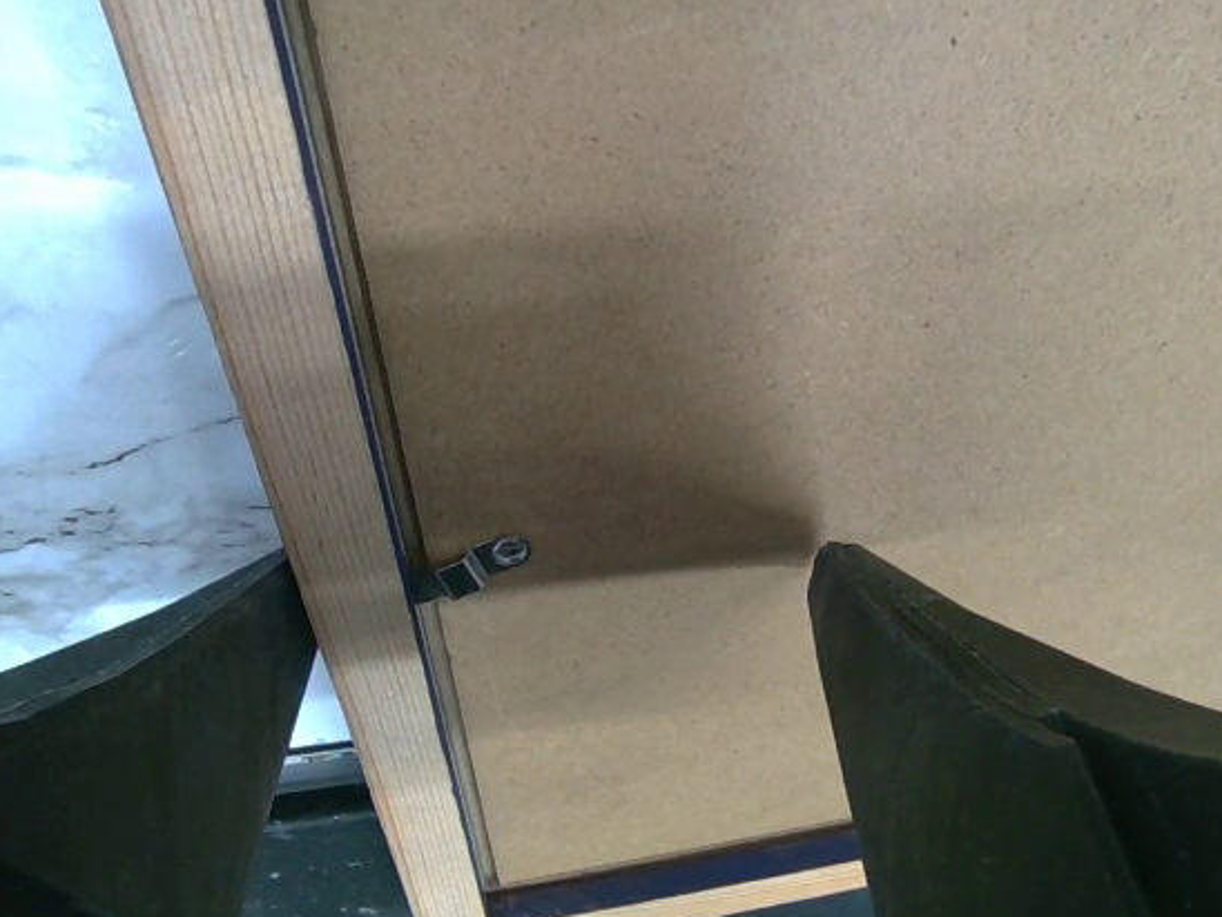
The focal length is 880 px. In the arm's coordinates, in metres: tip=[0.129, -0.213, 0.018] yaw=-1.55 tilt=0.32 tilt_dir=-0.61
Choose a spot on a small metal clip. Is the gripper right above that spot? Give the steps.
Small metal clip: at (464, 576)
Where the gripper would land: (569, 558)
Offset right in the picture ≈ -0.018 m
Offset up in the picture ≈ 0.000 m
Picture right, in the arm's axes = (cos(yaw), sin(yaw)) = (cos(-1.55), sin(-1.55)) = (0.021, -1.000)
Picture up, in the arm's axes = (-sin(yaw), cos(yaw)) = (1.000, 0.021)
Move = offset right * picture right + offset up * picture up = -0.018 * (0.021, -1.000) + 0.000 * (1.000, 0.021) = (0.000, 0.018) m
New position = tip + move = (0.129, -0.213) + (0.000, 0.018) = (0.129, -0.195) m
Length of the move = sqrt(0.000^2 + 0.018^2) = 0.018 m
Lined up (within 0.02 m)? 0.018 < 0.02, so yes
